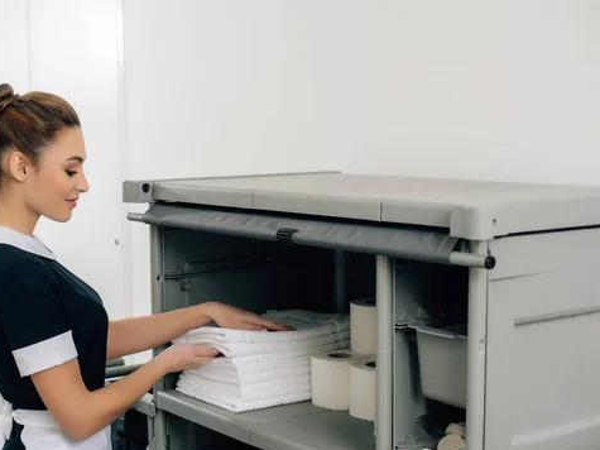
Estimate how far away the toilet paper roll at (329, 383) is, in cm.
163.5
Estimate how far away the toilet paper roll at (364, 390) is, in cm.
153.4
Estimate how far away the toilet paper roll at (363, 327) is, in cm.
164.6
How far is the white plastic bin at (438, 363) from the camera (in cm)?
125.2
